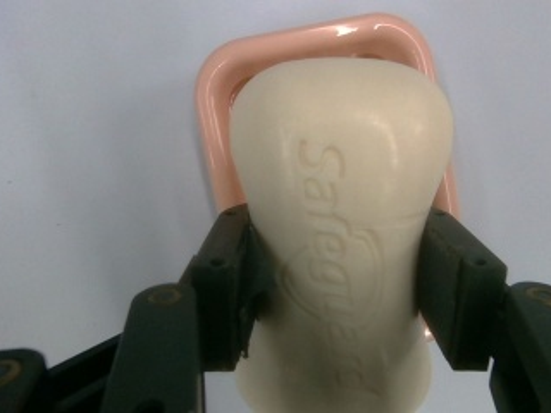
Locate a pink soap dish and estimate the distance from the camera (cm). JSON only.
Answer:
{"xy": [217, 110], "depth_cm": 12.9}

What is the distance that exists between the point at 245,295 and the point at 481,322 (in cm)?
4.7

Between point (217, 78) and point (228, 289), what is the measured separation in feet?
0.269

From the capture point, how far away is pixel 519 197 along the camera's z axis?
16.7 centimetres

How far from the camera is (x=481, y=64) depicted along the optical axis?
157mm

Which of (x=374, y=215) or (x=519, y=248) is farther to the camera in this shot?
(x=519, y=248)

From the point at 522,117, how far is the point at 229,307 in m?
0.161

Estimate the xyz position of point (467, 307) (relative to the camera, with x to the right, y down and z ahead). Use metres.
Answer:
(0.037, 0.019, 0.070)

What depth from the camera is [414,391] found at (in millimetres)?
89

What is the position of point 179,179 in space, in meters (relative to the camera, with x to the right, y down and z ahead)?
(-0.040, -0.011, 0.160)

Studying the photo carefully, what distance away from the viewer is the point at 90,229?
16.2 cm

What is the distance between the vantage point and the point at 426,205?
82 mm

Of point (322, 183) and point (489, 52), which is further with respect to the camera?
point (489, 52)

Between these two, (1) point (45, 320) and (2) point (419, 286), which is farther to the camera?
(1) point (45, 320)

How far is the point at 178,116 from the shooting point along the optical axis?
15.6 centimetres

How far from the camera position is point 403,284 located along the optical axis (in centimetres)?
8.4

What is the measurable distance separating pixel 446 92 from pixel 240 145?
117 millimetres

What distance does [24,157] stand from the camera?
0.513ft
